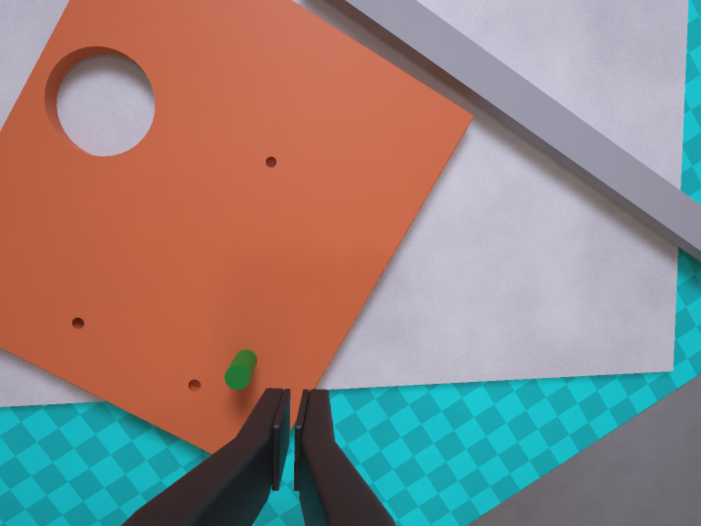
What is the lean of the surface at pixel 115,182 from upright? Approximately 90 deg.
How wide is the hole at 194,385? Approximately 0.2 in.
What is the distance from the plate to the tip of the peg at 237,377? Approximately 0.8 in.
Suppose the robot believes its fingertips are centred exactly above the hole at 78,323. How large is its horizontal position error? Approximately 3.3 in.
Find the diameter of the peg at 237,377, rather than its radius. Approximately 0.3 in.
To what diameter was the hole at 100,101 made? Approximately 1.5 in.
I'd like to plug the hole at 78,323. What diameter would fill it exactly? Approximately 0.2 in.
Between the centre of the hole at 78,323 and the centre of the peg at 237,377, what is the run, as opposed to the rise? Approximately 2.5 in.
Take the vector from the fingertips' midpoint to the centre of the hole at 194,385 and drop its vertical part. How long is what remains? Approximately 1.8 in.
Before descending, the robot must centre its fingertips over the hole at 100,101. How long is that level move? Approximately 4.6 in.
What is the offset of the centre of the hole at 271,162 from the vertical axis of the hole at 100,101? Approximately 2.5 in.
